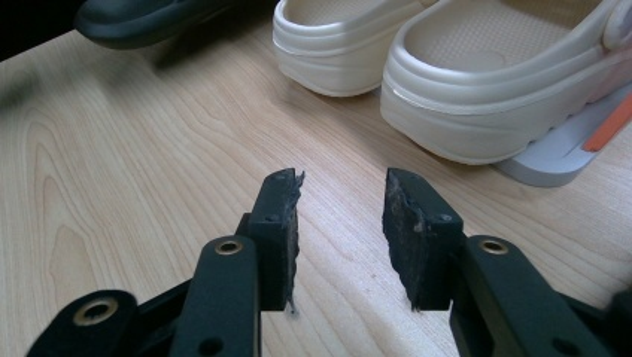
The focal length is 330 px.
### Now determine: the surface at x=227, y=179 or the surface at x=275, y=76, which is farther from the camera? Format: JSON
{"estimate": "surface at x=275, y=76"}

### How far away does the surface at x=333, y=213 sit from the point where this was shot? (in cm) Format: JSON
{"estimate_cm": 18.8}

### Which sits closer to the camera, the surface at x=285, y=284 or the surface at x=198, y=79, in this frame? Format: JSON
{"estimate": "surface at x=285, y=284"}

